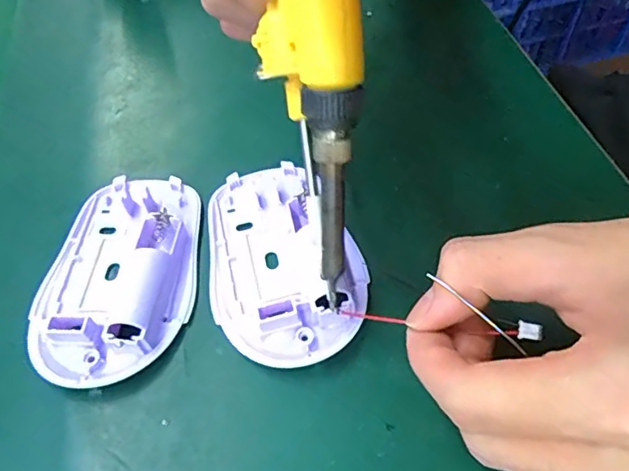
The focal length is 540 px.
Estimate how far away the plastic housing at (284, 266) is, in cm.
22.5
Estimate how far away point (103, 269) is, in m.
0.215
